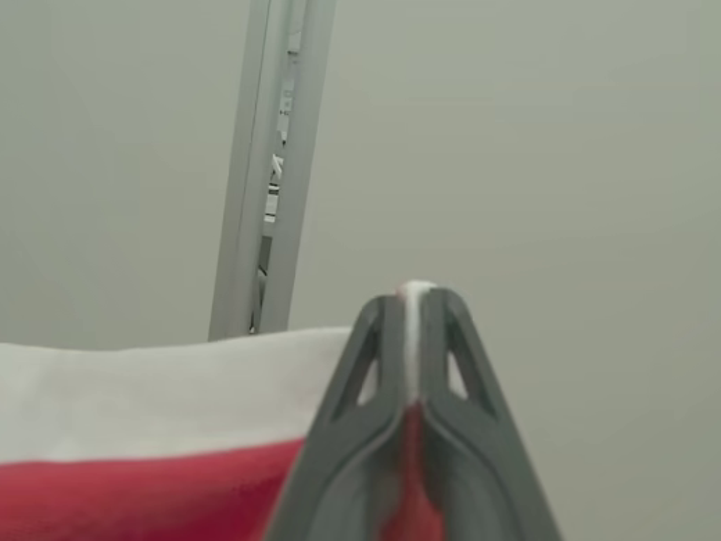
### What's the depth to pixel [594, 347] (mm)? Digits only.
591

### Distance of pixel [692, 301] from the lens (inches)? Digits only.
22.1

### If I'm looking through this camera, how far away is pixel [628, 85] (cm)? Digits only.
56.7

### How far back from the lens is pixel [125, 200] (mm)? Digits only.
717

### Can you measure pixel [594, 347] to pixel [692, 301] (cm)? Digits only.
9.1

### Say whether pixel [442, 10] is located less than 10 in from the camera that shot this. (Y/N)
N

